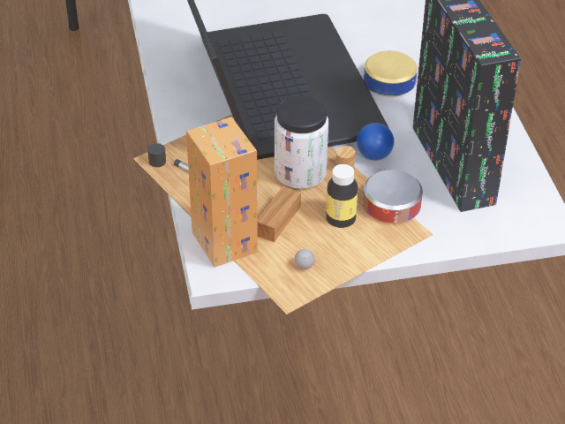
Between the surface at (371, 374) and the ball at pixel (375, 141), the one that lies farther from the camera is the surface at (371, 374).
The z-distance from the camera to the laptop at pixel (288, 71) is 6.8 feet.
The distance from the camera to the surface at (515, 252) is 5.9 feet.
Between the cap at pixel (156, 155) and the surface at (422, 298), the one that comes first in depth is the cap at pixel (156, 155).
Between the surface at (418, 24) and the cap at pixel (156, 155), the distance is 1.9 feet.
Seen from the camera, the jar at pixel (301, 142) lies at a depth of 6.0 feet.
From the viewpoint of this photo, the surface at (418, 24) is 7.2 feet away.
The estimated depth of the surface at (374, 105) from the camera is 6.6 feet.
